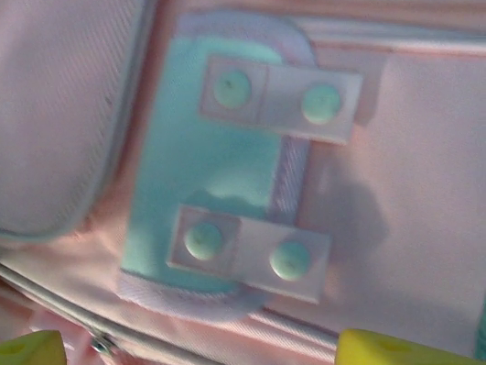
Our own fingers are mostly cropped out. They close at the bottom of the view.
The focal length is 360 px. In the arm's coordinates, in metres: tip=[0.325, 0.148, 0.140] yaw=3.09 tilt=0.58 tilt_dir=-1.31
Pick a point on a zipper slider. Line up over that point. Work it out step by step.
Zipper slider: at (103, 345)
Going straight down, the gripper lands at: (222, 317)
Error right in the image ≈ -0.060 m
Error up in the image ≈ -0.019 m
Image right, in the arm's axes = (cos(yaw), sin(yaw)) = (cos(3.09), sin(3.09)) = (-0.999, 0.052)
Image up, in the arm's axes = (-sin(yaw), cos(yaw)) = (-0.052, -0.999)
Move = error right × image right + error up × image up = -0.060 × (-0.999, 0.052) + (-0.019) × (-0.052, -0.999) = (0.061, 0.016) m
New position = tip + move = (0.325, 0.148) + (0.061, 0.016) = (0.386, 0.164) m
Length of the move = √(0.061² + 0.016²) = 0.063 m
Already lined up (within 0.02 m)? 0.063 ≥ 0.02, so no
